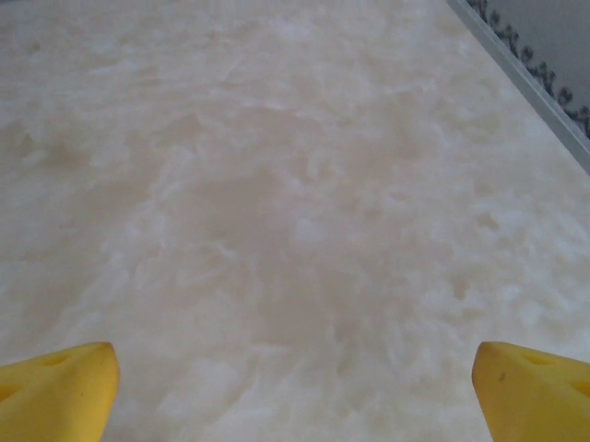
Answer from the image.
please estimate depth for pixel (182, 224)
22.5 centimeters.
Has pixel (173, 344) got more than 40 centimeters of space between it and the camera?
No.
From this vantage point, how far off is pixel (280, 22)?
32.3 centimeters.
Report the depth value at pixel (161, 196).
23.6 centimeters.
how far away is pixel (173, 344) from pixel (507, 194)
21.8 centimeters.
